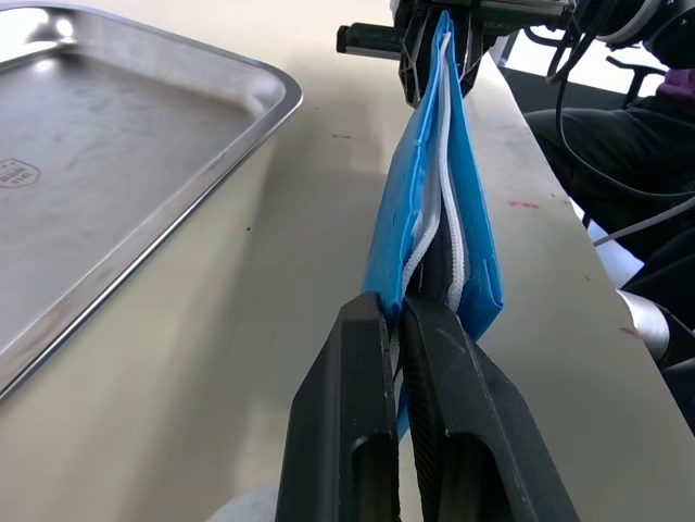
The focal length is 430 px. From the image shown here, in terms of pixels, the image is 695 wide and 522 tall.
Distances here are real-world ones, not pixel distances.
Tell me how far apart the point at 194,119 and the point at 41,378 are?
179mm

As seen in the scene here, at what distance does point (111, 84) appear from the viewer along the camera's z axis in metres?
0.280

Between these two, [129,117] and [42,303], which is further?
[129,117]

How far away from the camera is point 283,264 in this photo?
0.603ft

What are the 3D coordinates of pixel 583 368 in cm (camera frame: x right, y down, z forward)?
(9.7, 4.4, 17.5)

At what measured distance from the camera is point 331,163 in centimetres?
24.6

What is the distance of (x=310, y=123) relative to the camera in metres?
0.276

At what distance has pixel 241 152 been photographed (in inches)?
8.67

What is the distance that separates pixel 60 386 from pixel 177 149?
144mm

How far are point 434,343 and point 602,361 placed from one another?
145mm

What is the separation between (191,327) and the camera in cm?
15.6

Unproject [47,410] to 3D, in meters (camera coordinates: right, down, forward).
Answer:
(-0.090, 0.044, 0.127)

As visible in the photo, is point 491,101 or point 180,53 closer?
point 180,53

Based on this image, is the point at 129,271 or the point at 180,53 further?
the point at 180,53

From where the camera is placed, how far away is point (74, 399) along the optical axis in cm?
13.1

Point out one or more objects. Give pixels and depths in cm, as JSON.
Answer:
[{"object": "white zip", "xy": [455, 235], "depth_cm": 10.0}]

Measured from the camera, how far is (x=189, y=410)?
135 mm

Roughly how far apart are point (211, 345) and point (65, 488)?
0.056 meters
